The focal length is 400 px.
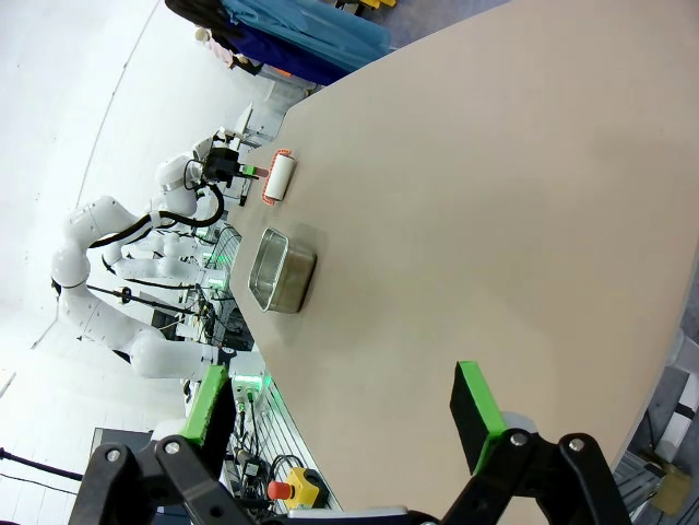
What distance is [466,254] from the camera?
13.39 inches

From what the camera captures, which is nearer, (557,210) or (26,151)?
(557,210)

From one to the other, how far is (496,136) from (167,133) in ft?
16.718

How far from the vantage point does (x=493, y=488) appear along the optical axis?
0.249 ft

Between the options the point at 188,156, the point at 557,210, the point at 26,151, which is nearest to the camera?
the point at 557,210

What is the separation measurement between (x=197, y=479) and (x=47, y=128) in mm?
5439

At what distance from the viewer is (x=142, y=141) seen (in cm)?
434.4

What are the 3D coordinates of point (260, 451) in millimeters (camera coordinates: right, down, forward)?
(-255, 509, 1019)

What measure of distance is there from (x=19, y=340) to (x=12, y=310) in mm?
620

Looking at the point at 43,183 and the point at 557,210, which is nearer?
the point at 557,210

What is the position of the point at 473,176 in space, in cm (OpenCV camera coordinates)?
(11.6, -8.8, 35.6)

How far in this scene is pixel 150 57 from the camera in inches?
162.29

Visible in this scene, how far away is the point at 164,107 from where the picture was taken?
438.6cm

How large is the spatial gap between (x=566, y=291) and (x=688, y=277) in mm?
89

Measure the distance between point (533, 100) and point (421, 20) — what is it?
267.6cm

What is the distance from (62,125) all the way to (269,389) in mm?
4761

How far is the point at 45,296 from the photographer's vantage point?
3.970 m

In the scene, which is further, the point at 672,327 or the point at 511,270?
the point at 511,270

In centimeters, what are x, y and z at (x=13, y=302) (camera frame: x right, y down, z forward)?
(-429.9, 40.9, 372.1)

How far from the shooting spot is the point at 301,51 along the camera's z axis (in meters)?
2.176

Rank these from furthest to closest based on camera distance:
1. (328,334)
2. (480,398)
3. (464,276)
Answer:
(328,334), (464,276), (480,398)

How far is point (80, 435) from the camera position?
117.61 inches

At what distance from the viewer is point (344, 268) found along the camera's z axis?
538 mm
